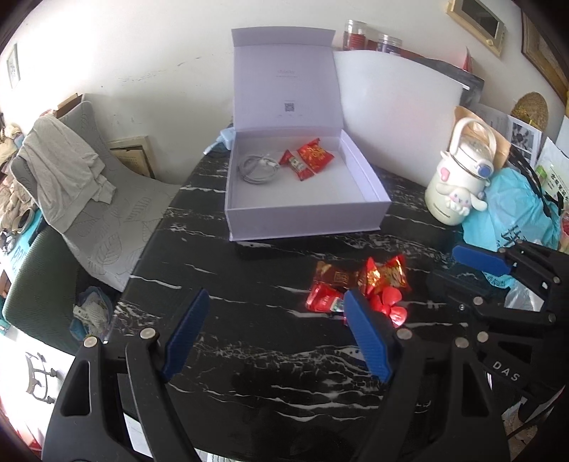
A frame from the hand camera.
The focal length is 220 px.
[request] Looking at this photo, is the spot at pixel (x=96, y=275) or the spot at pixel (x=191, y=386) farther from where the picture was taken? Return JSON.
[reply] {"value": "spot at pixel (x=96, y=275)"}
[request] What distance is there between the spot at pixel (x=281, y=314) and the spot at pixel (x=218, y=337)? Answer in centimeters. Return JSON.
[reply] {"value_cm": 7.6}
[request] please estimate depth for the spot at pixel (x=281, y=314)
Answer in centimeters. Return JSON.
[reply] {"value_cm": 23.4}
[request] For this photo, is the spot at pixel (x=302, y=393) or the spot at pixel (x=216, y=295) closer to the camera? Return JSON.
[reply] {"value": "spot at pixel (x=302, y=393)"}
